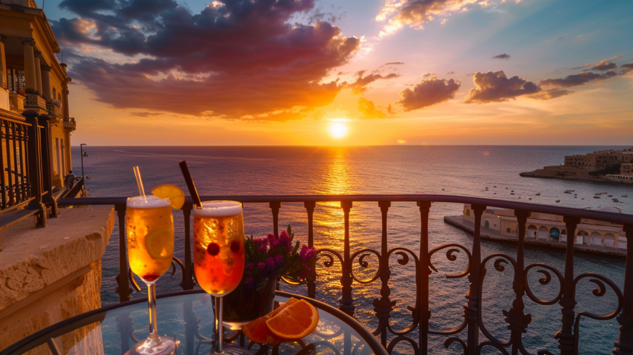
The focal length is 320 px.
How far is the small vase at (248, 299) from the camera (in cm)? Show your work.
Edges: (222, 317), (275, 286)
Physical size ≈ 26.0 cm
Size in the image = sqrt((275 - 222)^2 + (317 - 286)^2) = 61 px
Distance from the camera = focal length * physical size / size in the image = 320 * 26.0 / 61 = 136.4 cm
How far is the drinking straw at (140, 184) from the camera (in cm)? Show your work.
Edges: (135, 166), (144, 202)
Physical size ≈ 13.8 cm
Size in the image = sqrt((144 - 135)^2 + (202 - 166)^2) = 37 px
Distance from the camera = focal length * physical size / size in the image = 320 * 13.8 / 37 = 119.4 cm
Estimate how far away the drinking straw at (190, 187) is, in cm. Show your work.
Edges: (181, 161), (199, 208)
Physical size ≈ 17.3 cm
Size in the image = sqrt((199 - 181)^2 + (208 - 161)^2) = 50 px
Distance from the camera = focal length * physical size / size in the image = 320 * 17.3 / 50 = 110.7 cm
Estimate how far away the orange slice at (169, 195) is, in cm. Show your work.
Edges: (154, 187), (182, 206)
Physical size ≈ 13.3 cm
Size in the image = sqrt((182 - 154)^2 + (206 - 187)^2) = 34 px
Distance from the camera = focal length * physical size / size in the image = 320 * 13.3 / 34 = 125.2 cm
